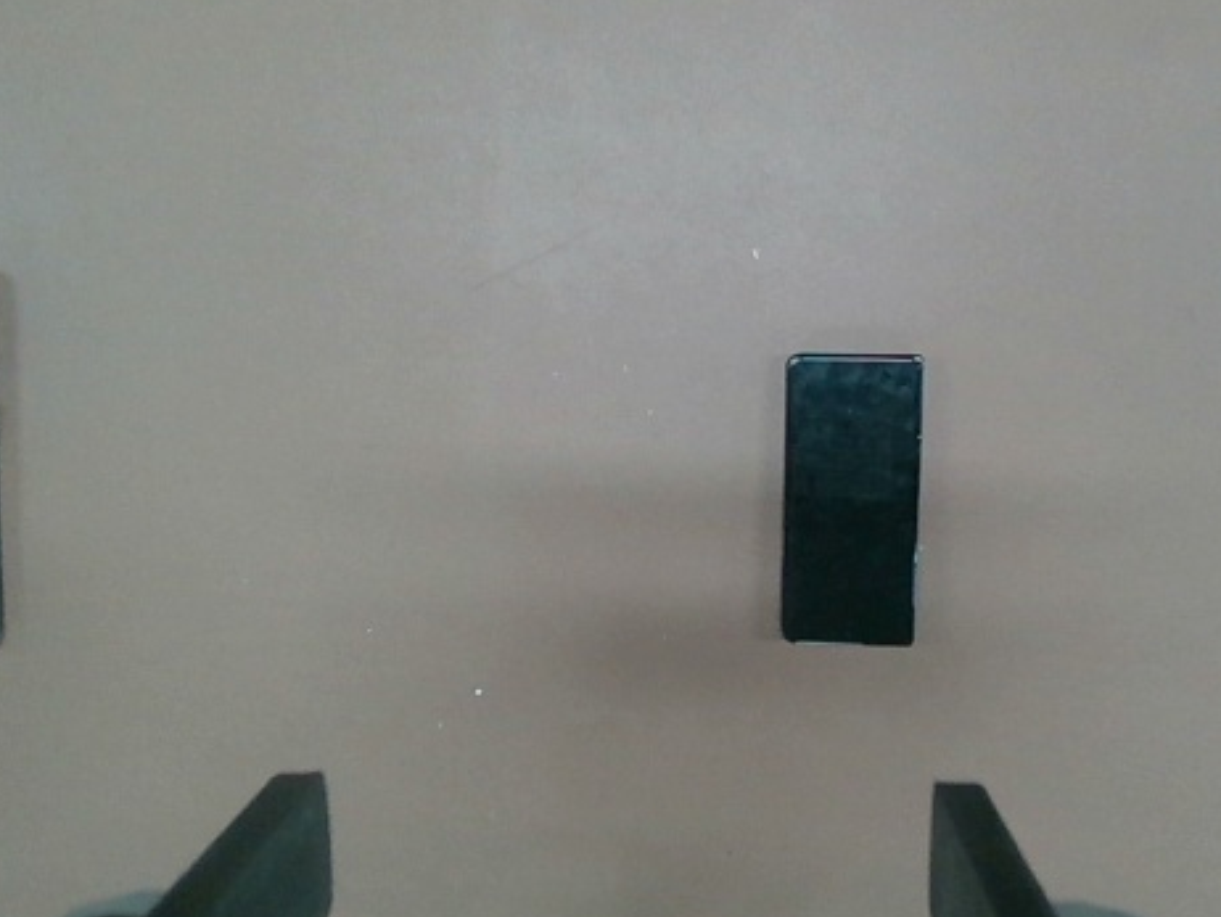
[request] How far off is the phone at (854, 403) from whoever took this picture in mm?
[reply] 540 millimetres
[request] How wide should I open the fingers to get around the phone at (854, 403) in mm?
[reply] 70 millimetres
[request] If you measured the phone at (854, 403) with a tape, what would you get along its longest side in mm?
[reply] 156 millimetres
